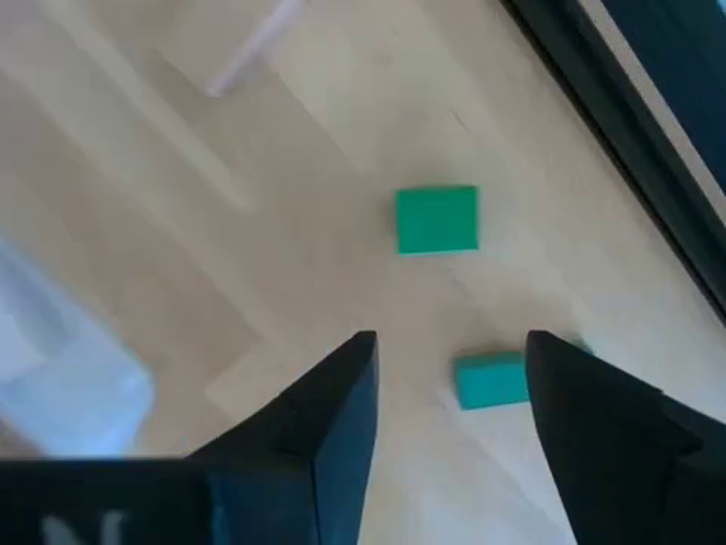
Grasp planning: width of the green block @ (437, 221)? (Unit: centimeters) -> ~3.8cm.
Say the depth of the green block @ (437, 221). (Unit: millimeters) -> ~231mm.
